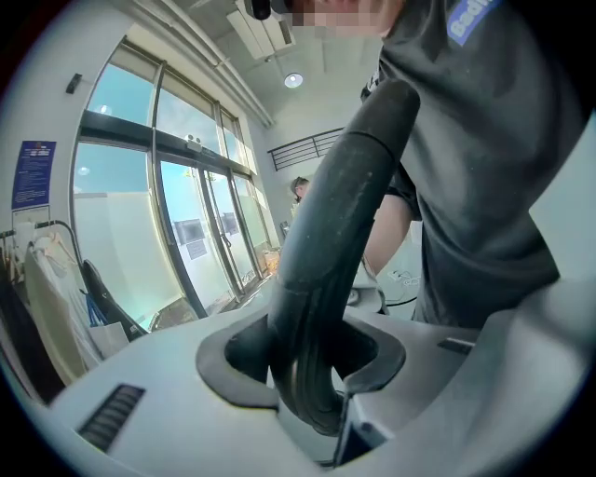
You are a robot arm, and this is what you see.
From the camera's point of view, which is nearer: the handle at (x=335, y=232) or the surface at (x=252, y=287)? The handle at (x=335, y=232).
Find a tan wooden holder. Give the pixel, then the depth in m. I can't answer that: there isn't a tan wooden holder in the photo.
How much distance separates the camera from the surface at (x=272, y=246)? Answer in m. About 3.84 m.
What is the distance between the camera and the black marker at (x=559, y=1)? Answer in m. I can't answer that: there isn't a black marker in the photo.
